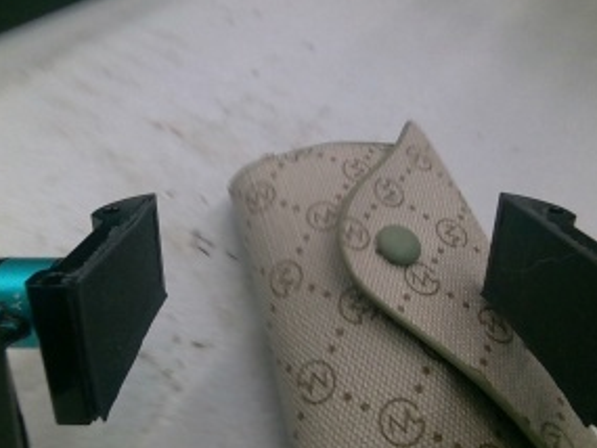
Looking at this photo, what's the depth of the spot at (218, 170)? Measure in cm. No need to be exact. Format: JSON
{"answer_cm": 15}
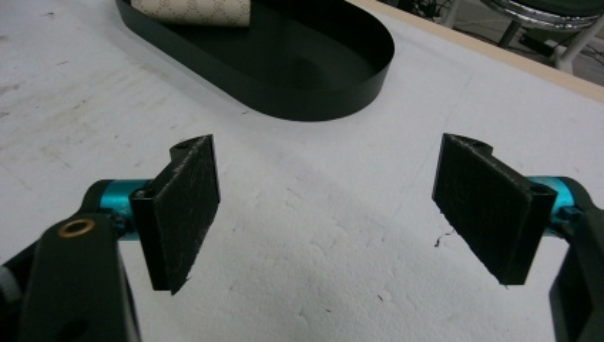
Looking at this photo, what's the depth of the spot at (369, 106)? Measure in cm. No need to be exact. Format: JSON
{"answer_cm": 26}
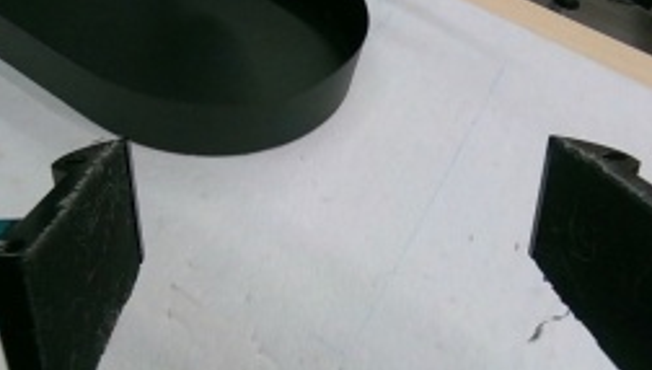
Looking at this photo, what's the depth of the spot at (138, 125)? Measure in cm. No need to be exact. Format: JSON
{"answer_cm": 23}
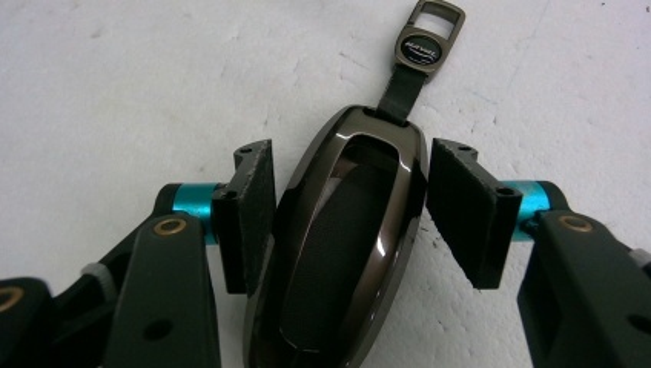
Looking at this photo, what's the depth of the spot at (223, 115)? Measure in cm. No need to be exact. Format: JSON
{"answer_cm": 12}
